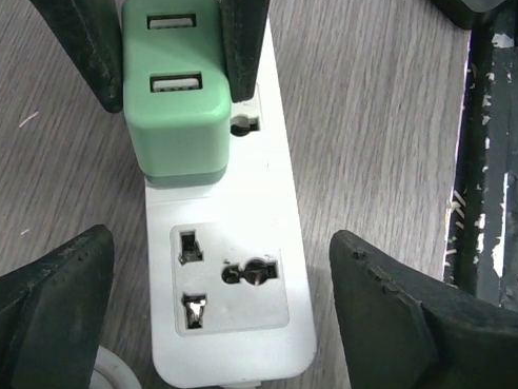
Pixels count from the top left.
In standard image coordinates, is the x value of the pale green USB plug less than half the image width?
A. no
B. yes

B. yes

In image coordinates where y increases downward, which object has the smaller y value: the white power strip or the pale green USB plug?
A. the white power strip
B. the pale green USB plug

B. the pale green USB plug

Suppose the planner mirrors the frame horizontally. Which side, left or right, holds the pale green USB plug?
A. right
B. left

A. right

